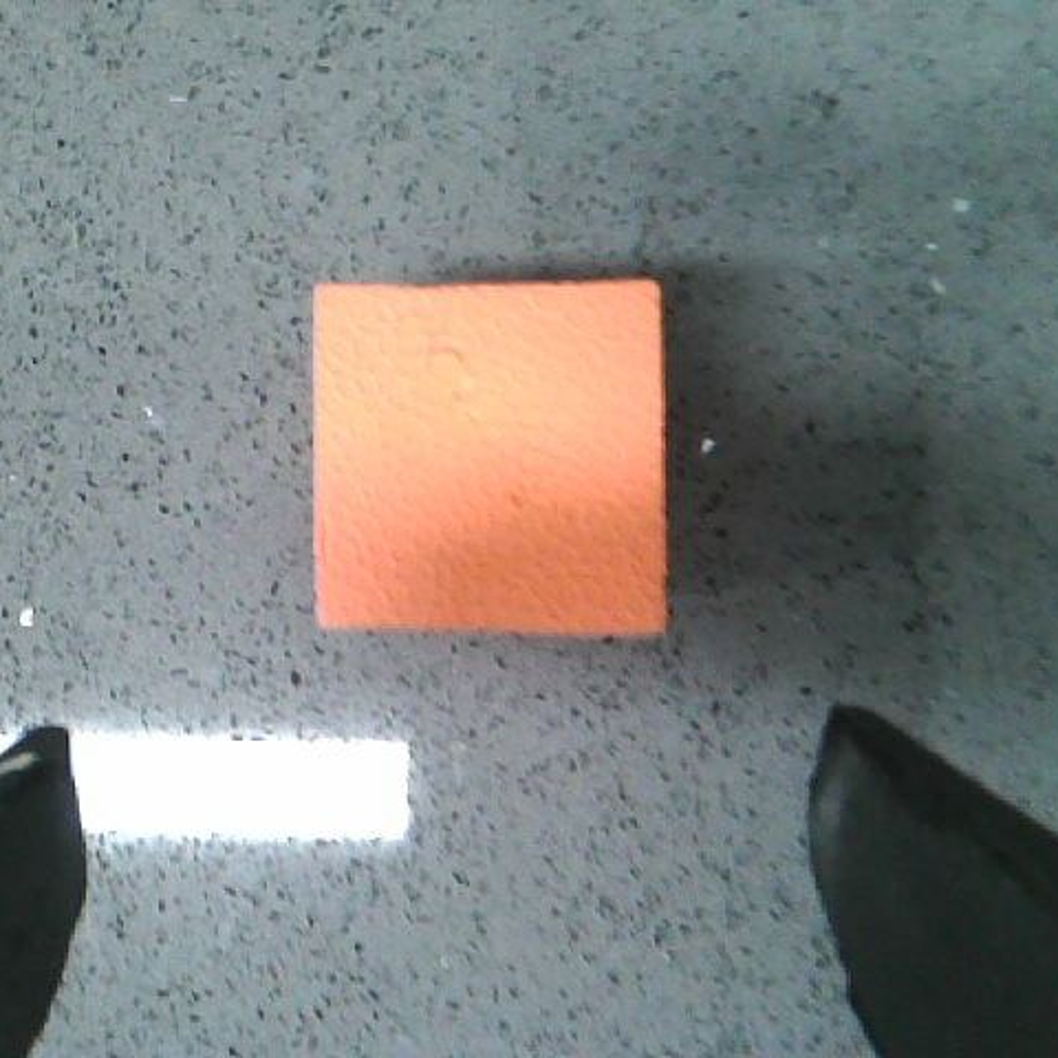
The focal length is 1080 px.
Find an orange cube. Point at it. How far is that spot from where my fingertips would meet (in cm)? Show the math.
Where the fingertips would meet: pixel (472, 801), depth ≈ 11.7 cm
Orange cube: pixel (492, 468), depth ≈ 18.7 cm
Ahead = object depth − fingertip depth = 18.7 − 11.7 = 7.0 cm
Right of the fingertips ≈ 0.5 cm
Down from the fingertips ≈ -3.8 cm
Straight-line distance = √(ahead² + right² + down²) = √(7.0² + 0.5² + (-3.8)²) = 8.0 cm
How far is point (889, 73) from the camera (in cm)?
24.5
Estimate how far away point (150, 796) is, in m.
0.248
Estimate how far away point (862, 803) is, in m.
0.103
